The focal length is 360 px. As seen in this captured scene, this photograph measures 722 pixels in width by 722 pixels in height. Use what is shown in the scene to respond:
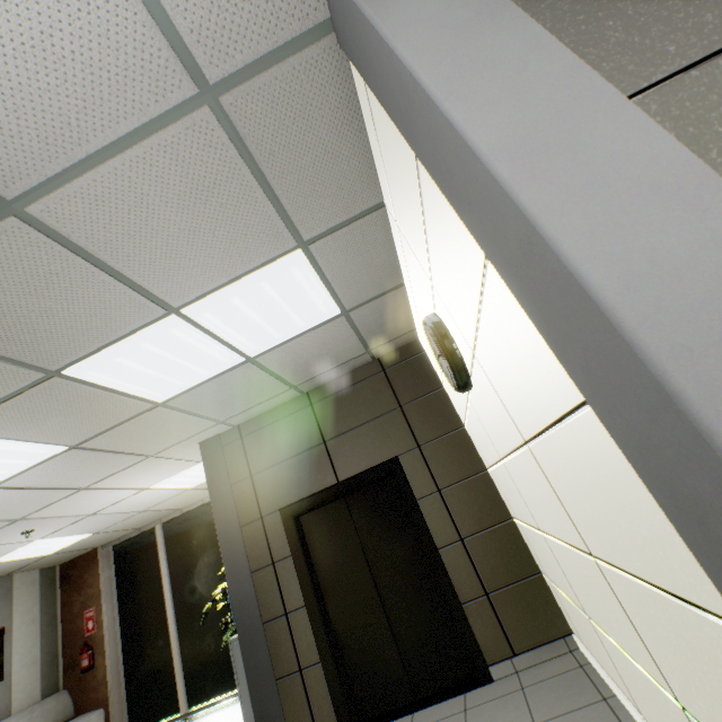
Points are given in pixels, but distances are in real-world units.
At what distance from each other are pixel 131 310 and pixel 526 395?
237 cm

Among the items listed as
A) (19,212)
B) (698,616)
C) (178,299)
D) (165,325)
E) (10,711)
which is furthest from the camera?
(10,711)

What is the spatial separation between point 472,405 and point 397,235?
137 cm

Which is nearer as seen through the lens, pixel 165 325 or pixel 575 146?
pixel 575 146

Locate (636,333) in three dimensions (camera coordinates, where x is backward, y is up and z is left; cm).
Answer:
(-58, 4, -45)

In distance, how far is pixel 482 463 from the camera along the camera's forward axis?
3822mm

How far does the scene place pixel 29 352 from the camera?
2.32 m

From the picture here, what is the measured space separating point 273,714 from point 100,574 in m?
5.90

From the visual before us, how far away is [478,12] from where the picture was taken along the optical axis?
922 mm

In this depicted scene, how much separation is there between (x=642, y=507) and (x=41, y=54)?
7.43 feet

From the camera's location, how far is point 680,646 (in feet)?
3.43

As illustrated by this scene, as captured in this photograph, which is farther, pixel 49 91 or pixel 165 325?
pixel 165 325

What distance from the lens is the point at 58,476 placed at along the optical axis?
158 inches

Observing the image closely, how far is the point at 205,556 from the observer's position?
712 centimetres

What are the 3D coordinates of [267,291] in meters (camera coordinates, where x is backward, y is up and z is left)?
(-2.67, 0.51, 0.69)

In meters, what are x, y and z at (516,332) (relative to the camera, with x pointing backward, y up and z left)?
(-1.15, 0.09, -0.49)

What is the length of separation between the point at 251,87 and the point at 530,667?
461 cm

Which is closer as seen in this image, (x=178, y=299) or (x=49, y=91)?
(x=49, y=91)

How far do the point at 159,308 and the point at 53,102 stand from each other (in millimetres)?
1255

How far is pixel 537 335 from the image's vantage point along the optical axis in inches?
39.5

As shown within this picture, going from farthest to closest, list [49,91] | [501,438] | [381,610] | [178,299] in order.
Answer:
[381,610]
[178,299]
[501,438]
[49,91]

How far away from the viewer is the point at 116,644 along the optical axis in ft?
22.7

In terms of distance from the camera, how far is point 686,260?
601 millimetres
